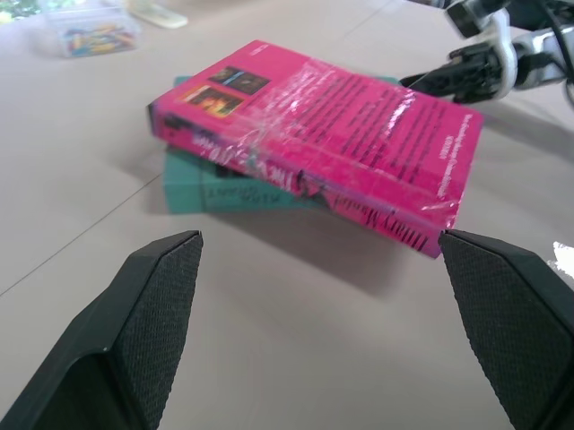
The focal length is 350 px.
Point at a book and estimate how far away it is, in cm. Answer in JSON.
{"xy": [359, 116], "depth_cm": 27.1}
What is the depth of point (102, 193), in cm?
26.3
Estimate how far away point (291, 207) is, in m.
0.265
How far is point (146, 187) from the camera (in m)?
0.271
